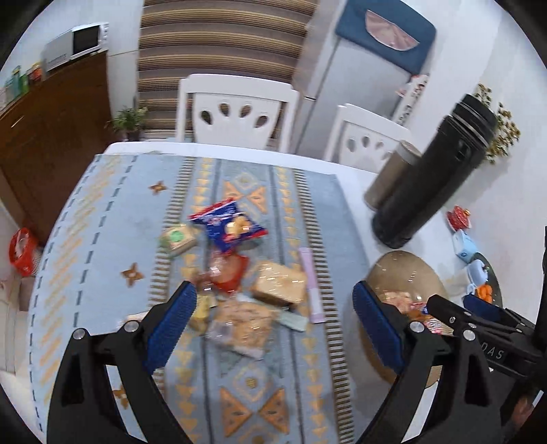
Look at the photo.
**what is distance of the spot at (244, 308) to the camera
A rough figure will do.**
Approximately 27 cm.

**Could you estimate how far the spot at (224, 317) is from the camera? A rough figure will do.**
Approximately 25 cm.

**What's the distance from my viewpoint to the spot at (446, 197)? A rough figure will do.**
Approximately 31 cm.

**Is the spot at (421, 215) in front of the spot at (421, 121), as seen from the camera?**
Yep.

**What depth would a depth sensor at the camera report for the spot at (411, 265)? A rough figure will do.**
Approximately 36 cm.

